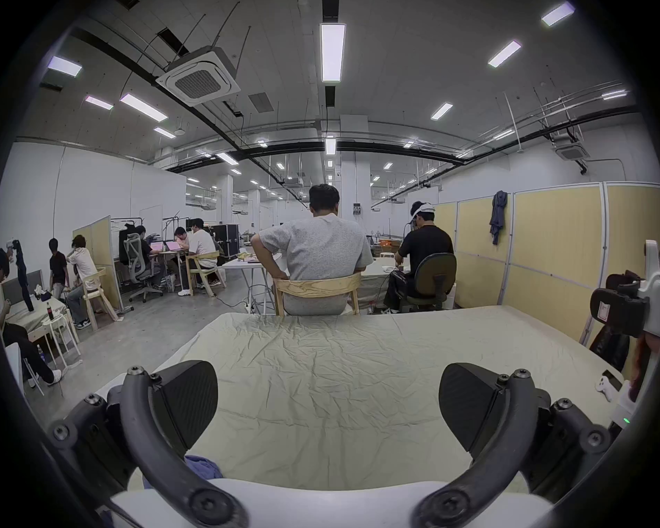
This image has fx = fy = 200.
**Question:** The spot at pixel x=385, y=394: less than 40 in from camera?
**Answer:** yes

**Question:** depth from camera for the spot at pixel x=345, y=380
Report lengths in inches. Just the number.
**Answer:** 23.0

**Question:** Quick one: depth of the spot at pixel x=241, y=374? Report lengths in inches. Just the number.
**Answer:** 23.1

